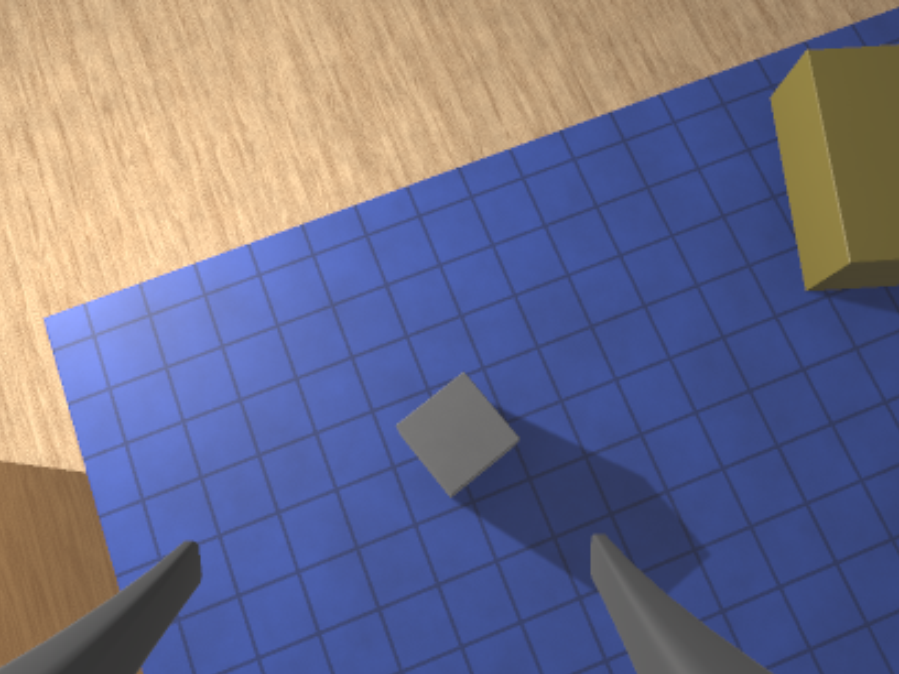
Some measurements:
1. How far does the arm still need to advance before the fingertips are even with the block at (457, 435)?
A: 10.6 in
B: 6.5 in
A: 10.6 in
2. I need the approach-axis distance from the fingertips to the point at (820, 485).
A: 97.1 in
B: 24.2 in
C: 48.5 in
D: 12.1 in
D: 12.1 in
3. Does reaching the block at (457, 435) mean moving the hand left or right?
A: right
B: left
A: right
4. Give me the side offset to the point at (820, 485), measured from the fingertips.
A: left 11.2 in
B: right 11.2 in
B: right 11.2 in
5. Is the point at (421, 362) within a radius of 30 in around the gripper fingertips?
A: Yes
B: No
A: Yes
